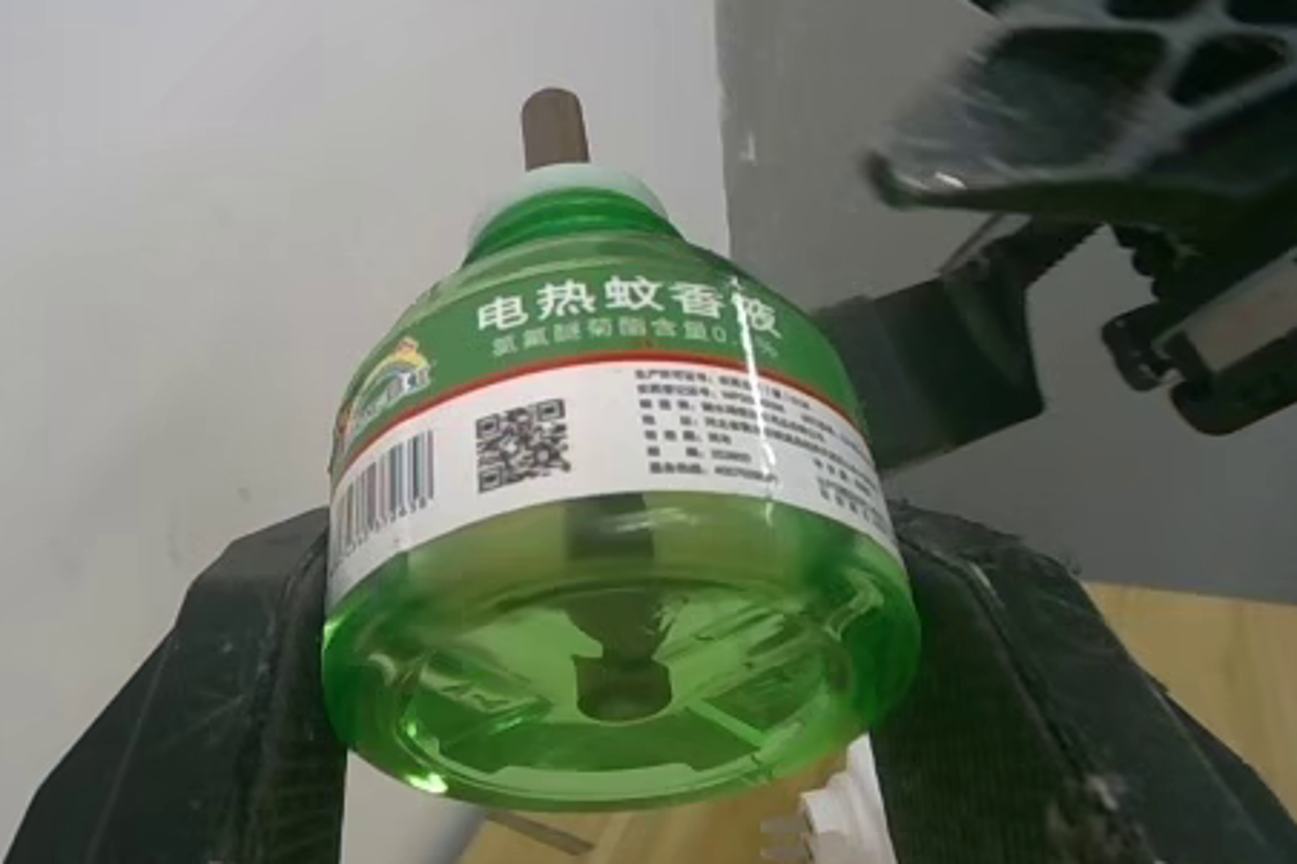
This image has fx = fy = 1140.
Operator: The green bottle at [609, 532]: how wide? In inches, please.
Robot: A grasp on the green bottle at [609, 532] requires a jaw opening of about 1.8 inches.
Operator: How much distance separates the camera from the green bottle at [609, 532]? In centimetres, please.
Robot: Measured from the camera, the green bottle at [609, 532] is 6.6 centimetres away.
